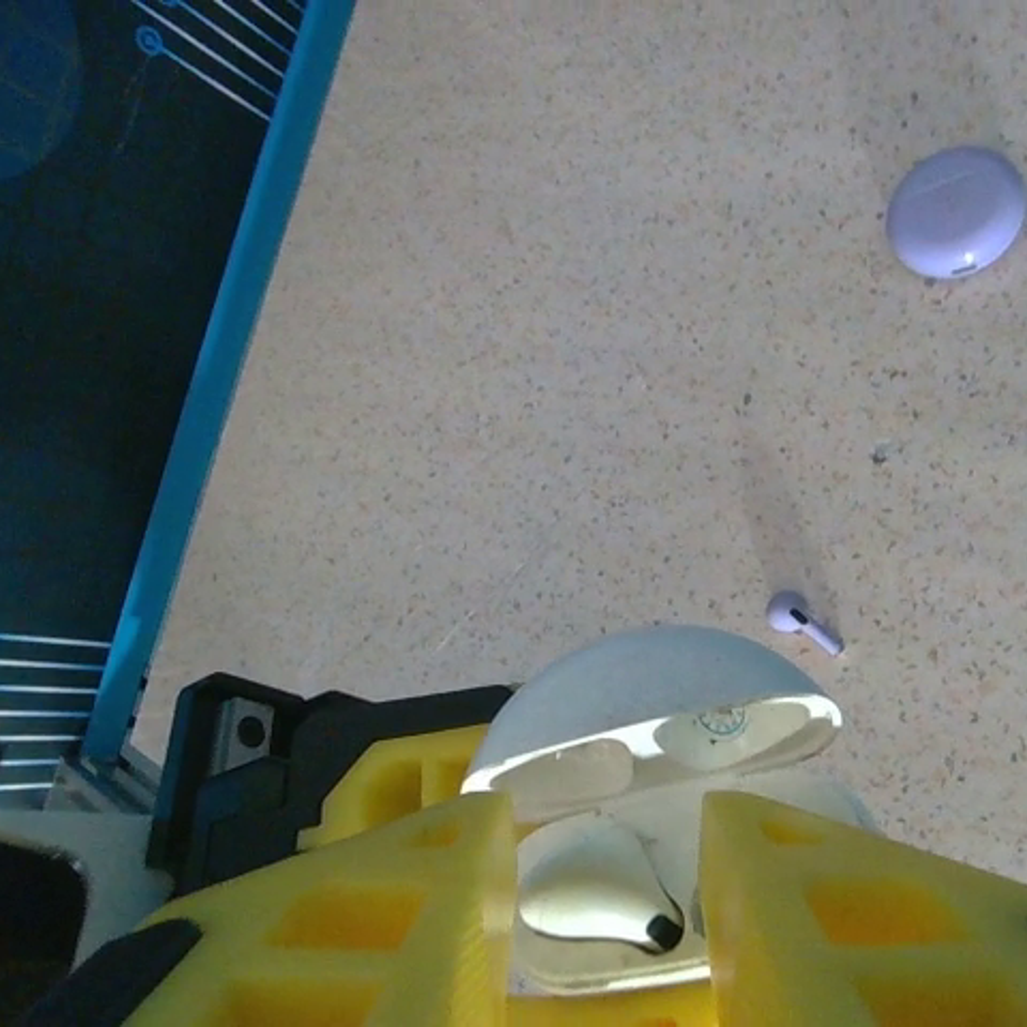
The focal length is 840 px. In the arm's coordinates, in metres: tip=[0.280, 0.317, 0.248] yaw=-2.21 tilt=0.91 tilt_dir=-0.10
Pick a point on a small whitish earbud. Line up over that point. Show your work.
Small whitish earbud: at (788, 610)
Where the gripper would land: (652, 827)
Error right in the image ≈ -0.061 m, ignoring height (the point only appears right of the landing spot because of the viewpoint)
Error up in the image ≈ 0.063 m
Image right, in the arm's axes = (cos(yaw), sin(yaw)) = (cos(-2.21), sin(-2.21)) = (-0.597, -0.803)
Image up, in the arm's axes = (-sin(yaw), cos(yaw)) = (0.803, -0.597)
Move = error right × image right + error up × image up = -0.061 × (-0.597, -0.803) + 0.063 × (0.803, -0.597) = (0.087, 0.011) m
Goal = tip + move = (0.280, 0.317) + (0.087, 0.011) = (0.367, 0.328) m
Length of the move = √(0.087² + 0.011²) = 0.088 m
Lined up before the move (within 0.02 m)? 0.088 ≥ 0.02, so no
